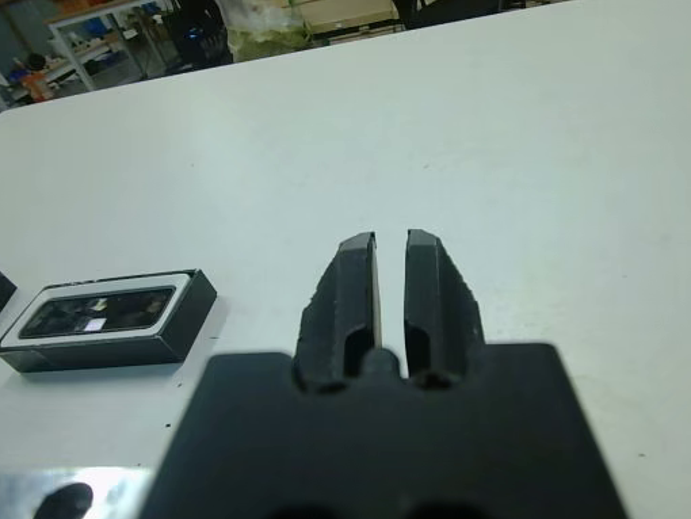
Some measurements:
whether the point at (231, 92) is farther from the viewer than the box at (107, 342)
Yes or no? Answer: yes
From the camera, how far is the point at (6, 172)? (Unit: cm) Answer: The camera is 54.2 cm from the point at (6, 172).
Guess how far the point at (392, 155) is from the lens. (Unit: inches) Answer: It's about 13.0 in away.
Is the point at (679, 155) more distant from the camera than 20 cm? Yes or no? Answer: yes
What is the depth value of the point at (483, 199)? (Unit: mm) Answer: Its depth is about 255 mm.
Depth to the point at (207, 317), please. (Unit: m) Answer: 0.241 m or so.
